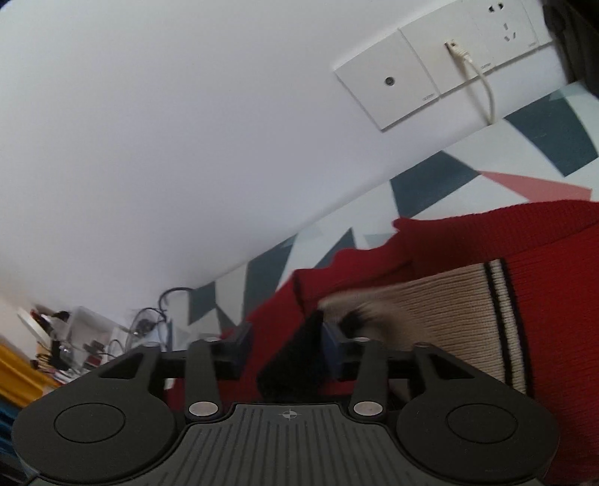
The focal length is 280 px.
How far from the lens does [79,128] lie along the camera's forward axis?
0.28 metres

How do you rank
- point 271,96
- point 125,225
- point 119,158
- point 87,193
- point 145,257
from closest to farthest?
point 271,96 < point 119,158 < point 87,193 < point 125,225 < point 145,257

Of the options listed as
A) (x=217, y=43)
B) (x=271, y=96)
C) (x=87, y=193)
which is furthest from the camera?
(x=87, y=193)

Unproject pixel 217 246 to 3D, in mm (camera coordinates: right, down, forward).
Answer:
(-114, -23, 464)

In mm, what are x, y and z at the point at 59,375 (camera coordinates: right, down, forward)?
(-868, 447, 747)

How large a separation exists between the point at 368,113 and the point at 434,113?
8.1 centimetres

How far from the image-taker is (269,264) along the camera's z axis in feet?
1.40

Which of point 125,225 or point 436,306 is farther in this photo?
point 125,225

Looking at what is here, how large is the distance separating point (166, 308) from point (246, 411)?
64.8 cm

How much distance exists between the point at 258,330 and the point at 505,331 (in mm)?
263

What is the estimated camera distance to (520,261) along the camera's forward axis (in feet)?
0.51

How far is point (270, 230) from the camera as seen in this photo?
1.397ft

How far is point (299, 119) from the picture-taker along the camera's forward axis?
0.28 meters

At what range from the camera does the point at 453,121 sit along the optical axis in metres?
0.26

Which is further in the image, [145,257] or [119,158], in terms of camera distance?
[145,257]

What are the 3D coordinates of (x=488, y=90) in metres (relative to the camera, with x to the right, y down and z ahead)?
(0.227, -0.190, 0.207)

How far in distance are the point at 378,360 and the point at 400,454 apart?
4.1 centimetres

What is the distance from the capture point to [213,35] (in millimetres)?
208

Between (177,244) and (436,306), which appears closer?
(436,306)

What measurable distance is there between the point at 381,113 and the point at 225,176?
0.692 ft

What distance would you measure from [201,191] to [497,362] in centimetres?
38.7

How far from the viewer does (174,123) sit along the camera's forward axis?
0.29 meters

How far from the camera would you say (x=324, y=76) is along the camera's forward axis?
0.795ft
